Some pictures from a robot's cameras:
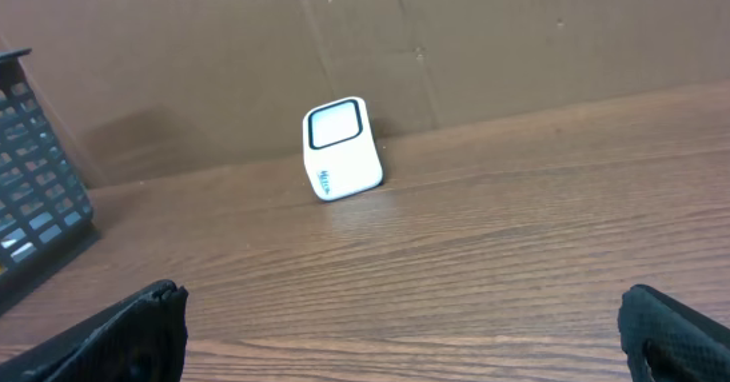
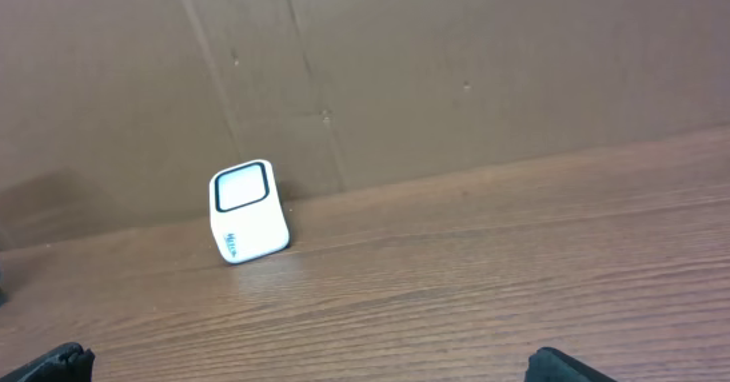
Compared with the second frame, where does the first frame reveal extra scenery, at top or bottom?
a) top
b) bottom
b) bottom
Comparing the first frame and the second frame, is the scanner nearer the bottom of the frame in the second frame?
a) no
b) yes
b) yes
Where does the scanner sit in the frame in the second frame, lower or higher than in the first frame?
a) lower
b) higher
a) lower
